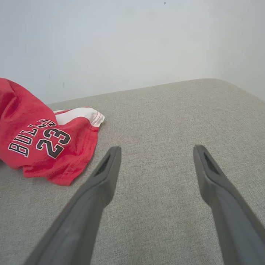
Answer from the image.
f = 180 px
The spot at pixel [13, 49] appears at a camera distance of 63.3cm.
Of the spot at pixel [152, 113] and the spot at pixel [78, 148], nearest the camera position is the spot at pixel [78, 148].
The Euclidean distance from the spot at pixel [13, 49] to the garment at [34, 142] measures 53.2cm.
The estimated depth of the garment at [34, 142] from the camera is 24.7cm.
Of the spot at pixel [71, 9] and the spot at pixel [75, 158], the one farther from the camera is the spot at pixel [71, 9].
The z-distance from the camera to the spot at pixel [205, 139] is 26.3cm.
The spot at pixel [220, 181] lies at roughly 7.7cm from the camera.
